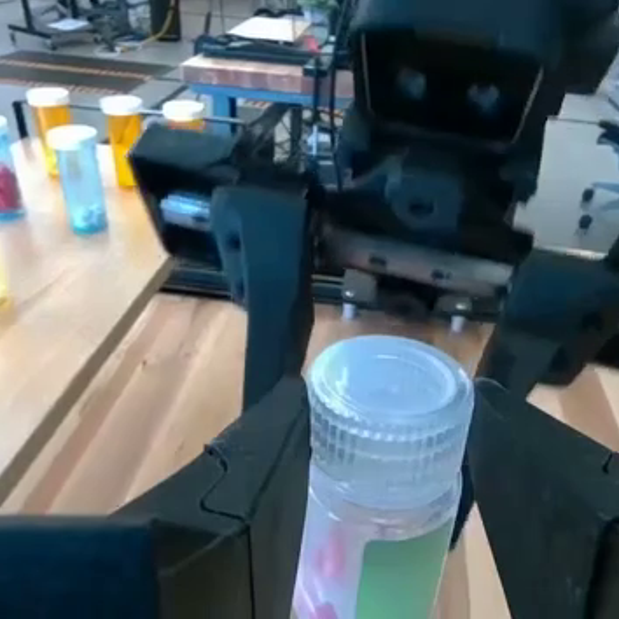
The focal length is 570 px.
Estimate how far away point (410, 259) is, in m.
0.18
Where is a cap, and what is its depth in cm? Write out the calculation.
Pixel: (390, 392)
Edges: (390, 336), (390, 507)
Apparent size = 507 − 336 = 171 px
Real size ≈ 3.3 cm
Depth = focal length × real size / apparent size = 570 × 3.3 / 171 = 11.0 cm
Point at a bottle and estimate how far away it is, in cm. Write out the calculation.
Pixel: (119, 105)
Edges: (120, 95), (120, 184)
Apparent size = 184 − 95 = 89 px
Real size ≈ 6.1 cm
Depth = focal length × real size / apparent size = 570 × 6.1 / 89 = 39.1 cm
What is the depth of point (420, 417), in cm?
10.0
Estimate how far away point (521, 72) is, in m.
0.14
